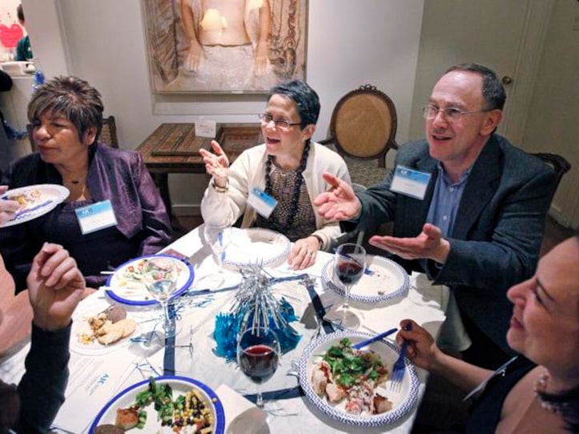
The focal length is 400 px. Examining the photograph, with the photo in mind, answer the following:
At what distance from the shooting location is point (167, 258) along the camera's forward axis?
4.85 feet

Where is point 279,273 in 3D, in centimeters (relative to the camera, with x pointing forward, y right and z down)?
(149, -4, 21)

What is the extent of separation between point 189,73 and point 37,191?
7.00ft

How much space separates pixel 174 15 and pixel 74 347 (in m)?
3.00

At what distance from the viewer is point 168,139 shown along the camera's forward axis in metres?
3.16

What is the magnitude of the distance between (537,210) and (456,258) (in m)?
0.42

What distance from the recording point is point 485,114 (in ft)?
5.14

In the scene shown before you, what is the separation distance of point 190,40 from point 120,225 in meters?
2.18

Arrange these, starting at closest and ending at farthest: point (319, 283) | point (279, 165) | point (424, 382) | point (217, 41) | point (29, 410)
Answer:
point (29, 410) → point (424, 382) → point (319, 283) → point (279, 165) → point (217, 41)

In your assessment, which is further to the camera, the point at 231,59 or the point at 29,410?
the point at 231,59

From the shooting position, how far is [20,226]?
1692 mm

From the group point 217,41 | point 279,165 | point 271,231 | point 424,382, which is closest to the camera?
point 424,382

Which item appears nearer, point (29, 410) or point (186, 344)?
point (29, 410)

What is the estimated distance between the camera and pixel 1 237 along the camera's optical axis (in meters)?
1.69

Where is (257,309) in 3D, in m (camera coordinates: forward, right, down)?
(1.09, -0.09, 0.25)

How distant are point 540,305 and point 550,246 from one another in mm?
3116

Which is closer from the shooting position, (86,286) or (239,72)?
(86,286)

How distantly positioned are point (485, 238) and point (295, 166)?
3.09 feet

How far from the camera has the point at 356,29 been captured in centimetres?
341

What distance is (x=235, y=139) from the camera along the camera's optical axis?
11.0 feet

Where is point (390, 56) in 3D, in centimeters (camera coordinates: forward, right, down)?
(351, 89, -141)

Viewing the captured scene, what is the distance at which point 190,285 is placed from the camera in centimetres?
137

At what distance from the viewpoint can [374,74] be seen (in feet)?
11.7
